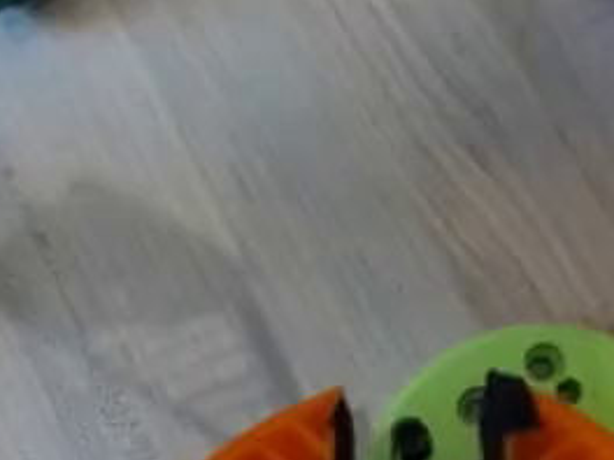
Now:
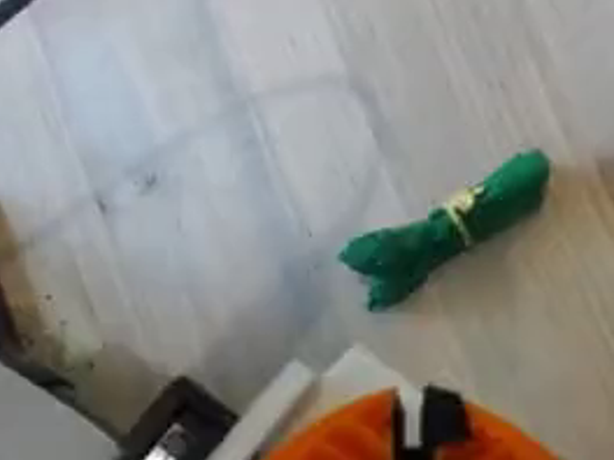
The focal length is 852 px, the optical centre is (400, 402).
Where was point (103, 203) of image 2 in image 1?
out of view
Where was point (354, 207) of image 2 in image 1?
out of view
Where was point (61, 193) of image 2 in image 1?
out of view
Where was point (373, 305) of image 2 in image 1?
out of view
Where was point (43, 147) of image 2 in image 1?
out of view
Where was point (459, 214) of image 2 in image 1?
out of view
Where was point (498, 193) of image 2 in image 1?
out of view
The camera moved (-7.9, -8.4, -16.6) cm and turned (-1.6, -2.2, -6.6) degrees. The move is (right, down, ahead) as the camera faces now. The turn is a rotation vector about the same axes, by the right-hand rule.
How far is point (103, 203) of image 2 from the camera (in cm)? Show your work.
Match in image 1: out of view, so can't triangulate
Depth ~ 43.4 cm
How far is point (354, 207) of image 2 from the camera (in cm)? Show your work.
Match in image 1: out of view, so can't triangulate
Depth ~ 42.4 cm
